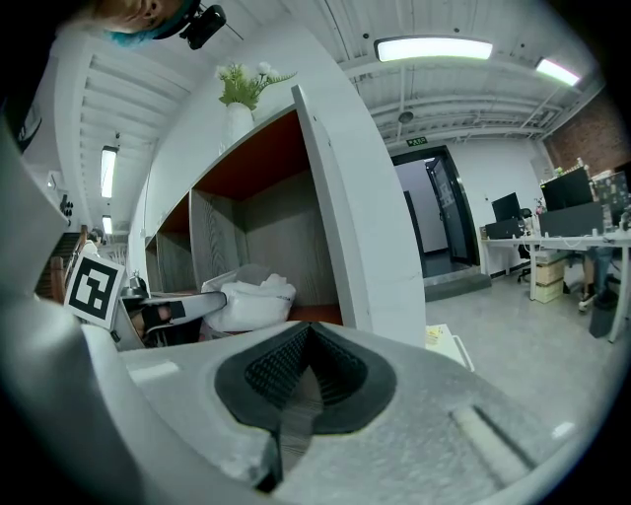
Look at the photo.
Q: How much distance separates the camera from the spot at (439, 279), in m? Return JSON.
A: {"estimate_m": 2.092}
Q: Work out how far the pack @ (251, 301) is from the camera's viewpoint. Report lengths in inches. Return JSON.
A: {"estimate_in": 7.4}
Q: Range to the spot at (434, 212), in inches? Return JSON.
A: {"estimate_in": 103.8}
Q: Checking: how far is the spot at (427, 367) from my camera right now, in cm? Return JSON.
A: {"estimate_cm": 4.6}
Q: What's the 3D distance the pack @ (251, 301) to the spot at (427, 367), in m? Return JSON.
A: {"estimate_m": 0.196}
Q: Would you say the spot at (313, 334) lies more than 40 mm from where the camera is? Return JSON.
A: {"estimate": true}
